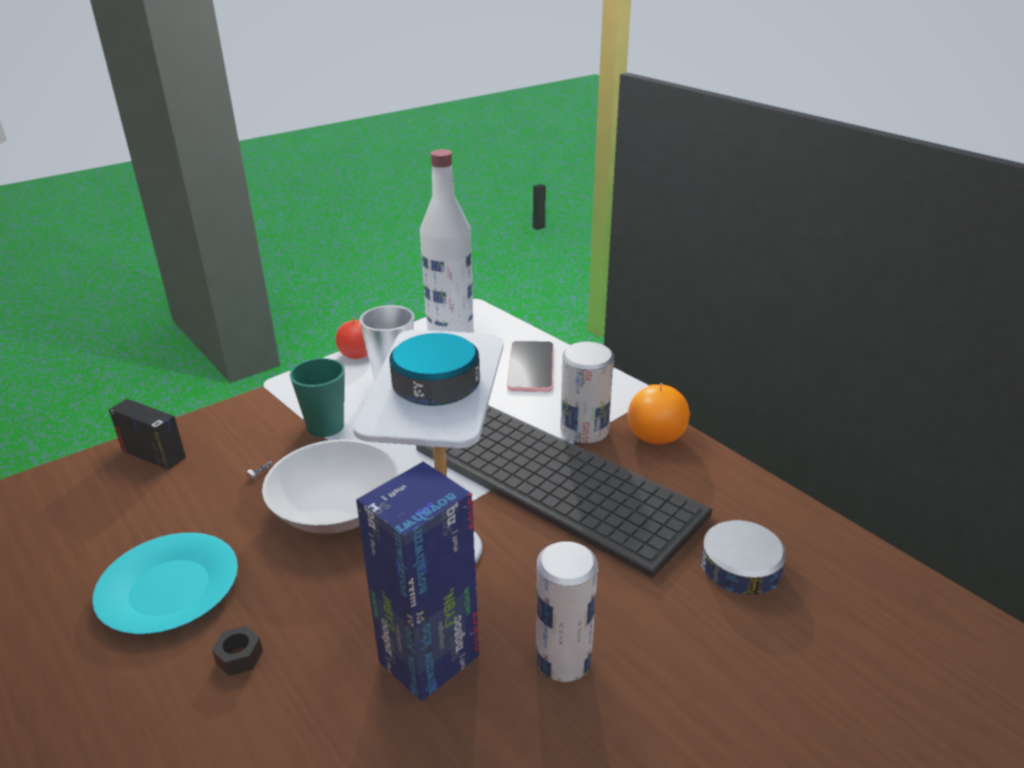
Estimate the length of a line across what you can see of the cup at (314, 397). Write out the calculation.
True size ≈ 6.1 cm
Endpoints: (296, 397), (344, 397)
Size in the image = 344 − 296 = 48 px
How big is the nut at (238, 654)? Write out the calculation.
True size ≈ 4.3 cm
Endpoints: (231, 629), (243, 671)
Size in the image = √((243 − 231)² + (671 − 629)²) = 44 px
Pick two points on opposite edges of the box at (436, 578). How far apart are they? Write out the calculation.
True size ≈ 9.5 cm
Endpoints: (368, 589), (475, 573)
Size in the image = √((475 − 368)² + (589 − 573)²) = 108 px
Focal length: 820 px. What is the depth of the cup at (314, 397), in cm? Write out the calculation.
Distance = focal length × true size / size in the image = 820 × 6.1 / 48 = 104.2 cm
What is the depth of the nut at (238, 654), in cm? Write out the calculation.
Distance = focal length × true size / size in the image = 820 × 4.3 / 44 = 80.1 cm
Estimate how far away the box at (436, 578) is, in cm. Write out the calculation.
Distance = focal length × true size / size in the image = 820 × 9.5 / 108 = 72.1 cm
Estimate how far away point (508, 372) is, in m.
1.222
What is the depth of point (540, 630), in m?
0.745
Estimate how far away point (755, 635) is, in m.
0.812
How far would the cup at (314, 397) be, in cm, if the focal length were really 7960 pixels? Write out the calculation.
Distance = focal length × true size / size in the image = 7960 × 6.1 / 48 = 1011.6 cm
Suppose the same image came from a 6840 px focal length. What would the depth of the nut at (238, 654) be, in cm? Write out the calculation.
Distance = focal length × true size / size in the image = 6840 × 4.3 / 44 = 668.5 cm
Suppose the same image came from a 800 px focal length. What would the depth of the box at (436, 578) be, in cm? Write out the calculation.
Distance = focal length × true size / size in the image = 800 × 9.5 / 108 = 70.4 cm
